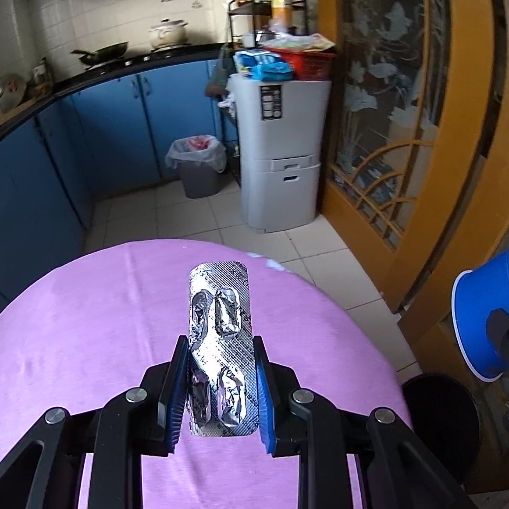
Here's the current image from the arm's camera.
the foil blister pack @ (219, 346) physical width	26 millimeters
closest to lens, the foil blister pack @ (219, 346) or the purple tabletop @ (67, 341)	the foil blister pack
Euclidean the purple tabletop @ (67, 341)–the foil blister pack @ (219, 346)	239 millimeters
